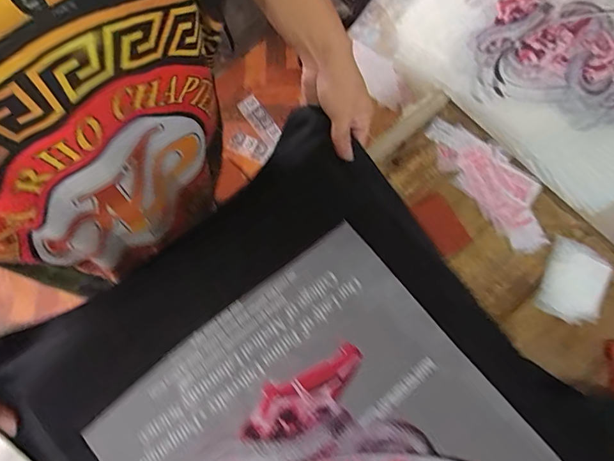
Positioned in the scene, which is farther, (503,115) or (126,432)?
(503,115)

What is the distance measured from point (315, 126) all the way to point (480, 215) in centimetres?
27.5

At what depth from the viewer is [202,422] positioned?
39.3 centimetres

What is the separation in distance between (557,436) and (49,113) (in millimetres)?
511

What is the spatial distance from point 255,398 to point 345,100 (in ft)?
1.099

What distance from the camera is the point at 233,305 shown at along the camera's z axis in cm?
41.6

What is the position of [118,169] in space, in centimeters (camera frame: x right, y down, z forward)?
(-15.1, -4.8, 32.3)

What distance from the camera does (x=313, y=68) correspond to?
1.596 ft

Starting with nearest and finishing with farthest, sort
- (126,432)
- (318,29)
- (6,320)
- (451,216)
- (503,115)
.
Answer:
(126,432)
(318,29)
(451,216)
(503,115)
(6,320)

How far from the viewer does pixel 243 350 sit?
1.343ft

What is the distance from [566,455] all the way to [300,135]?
42.5 centimetres

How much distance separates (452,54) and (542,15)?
0.582ft

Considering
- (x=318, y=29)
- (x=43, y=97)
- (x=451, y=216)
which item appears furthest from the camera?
(x=451, y=216)

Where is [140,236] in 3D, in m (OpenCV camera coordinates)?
(-0.182, 0.007, 0.444)

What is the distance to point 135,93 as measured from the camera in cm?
28.5

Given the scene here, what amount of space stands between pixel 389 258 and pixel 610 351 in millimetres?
340

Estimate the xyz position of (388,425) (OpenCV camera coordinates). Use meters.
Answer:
(0.076, 0.186, 0.411)

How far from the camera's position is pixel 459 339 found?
1.431ft

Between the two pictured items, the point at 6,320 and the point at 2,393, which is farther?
the point at 6,320

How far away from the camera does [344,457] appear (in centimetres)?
40.2

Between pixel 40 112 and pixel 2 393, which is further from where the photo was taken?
pixel 2 393

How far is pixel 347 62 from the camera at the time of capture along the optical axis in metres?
0.482

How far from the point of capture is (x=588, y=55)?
0.768m
